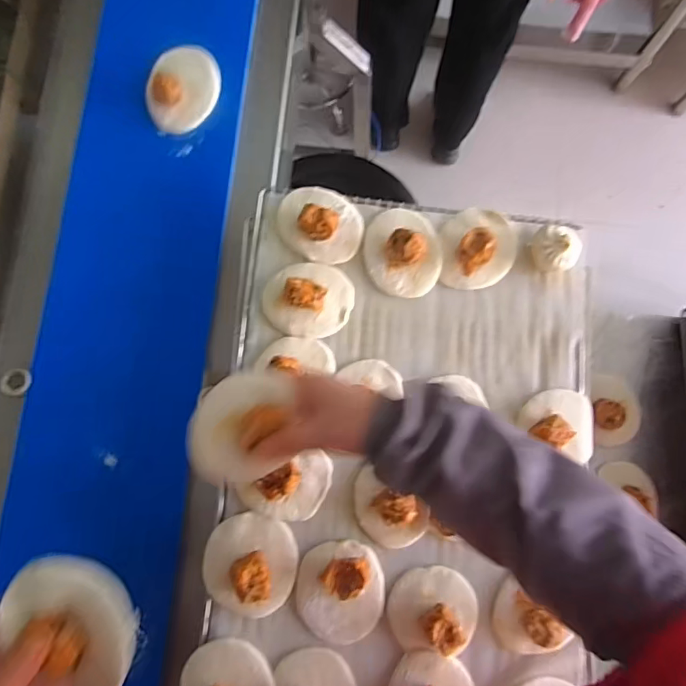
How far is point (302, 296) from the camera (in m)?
0.511
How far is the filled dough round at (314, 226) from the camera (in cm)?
54.5
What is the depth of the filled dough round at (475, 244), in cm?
55.7
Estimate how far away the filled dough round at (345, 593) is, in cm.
48.3
